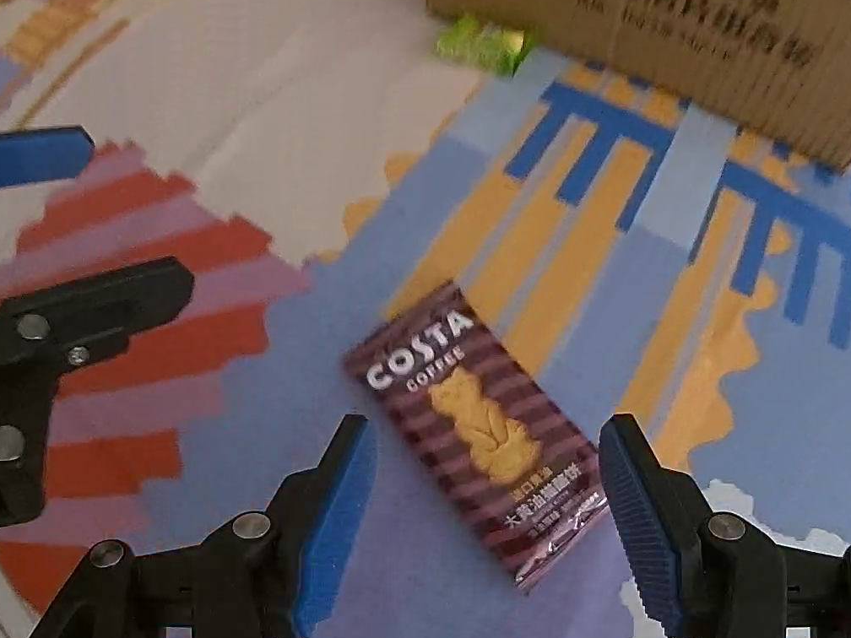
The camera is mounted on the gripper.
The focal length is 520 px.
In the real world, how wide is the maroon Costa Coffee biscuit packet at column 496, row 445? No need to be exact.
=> Roughly 4 cm.
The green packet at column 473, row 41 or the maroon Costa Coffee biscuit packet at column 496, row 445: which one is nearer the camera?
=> The maroon Costa Coffee biscuit packet.
